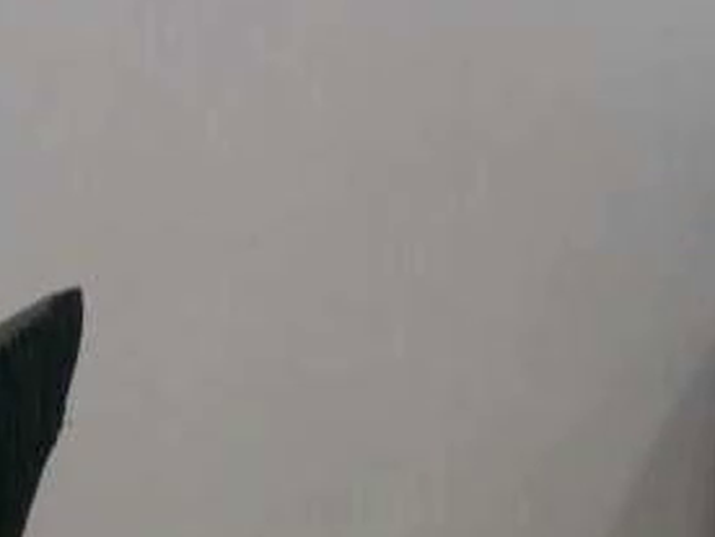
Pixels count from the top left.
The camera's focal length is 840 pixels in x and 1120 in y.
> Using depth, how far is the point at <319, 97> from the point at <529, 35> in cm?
10.6 centimeters
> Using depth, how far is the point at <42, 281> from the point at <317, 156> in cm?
14.7 centimeters
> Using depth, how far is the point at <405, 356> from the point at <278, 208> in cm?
8.5 centimeters
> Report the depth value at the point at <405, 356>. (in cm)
42.5 centimeters
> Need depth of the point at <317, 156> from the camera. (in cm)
42.2 centimeters
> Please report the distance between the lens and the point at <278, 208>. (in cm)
42.3 centimeters
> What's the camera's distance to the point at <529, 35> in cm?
41.9 centimeters
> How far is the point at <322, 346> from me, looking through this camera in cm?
42.5 centimeters
